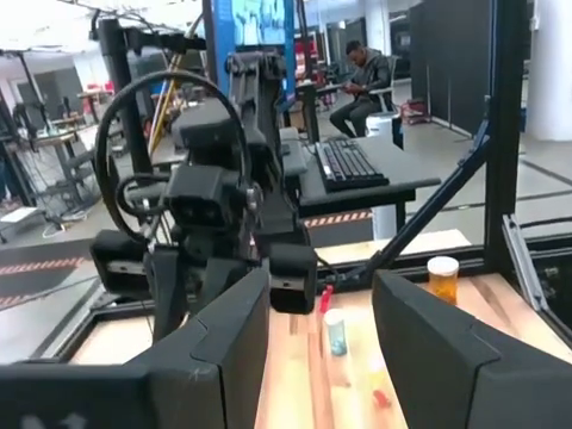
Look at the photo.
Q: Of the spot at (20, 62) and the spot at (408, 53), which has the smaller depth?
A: the spot at (20, 62)
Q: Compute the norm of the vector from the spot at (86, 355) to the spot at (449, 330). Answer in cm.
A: roughly 68.3 centimetres
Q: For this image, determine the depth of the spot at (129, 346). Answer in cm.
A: roughly 62.2 centimetres
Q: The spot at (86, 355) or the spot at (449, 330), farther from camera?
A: the spot at (86, 355)
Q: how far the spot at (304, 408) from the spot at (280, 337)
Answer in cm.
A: roughly 13.5 centimetres
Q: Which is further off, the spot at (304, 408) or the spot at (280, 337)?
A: the spot at (280, 337)
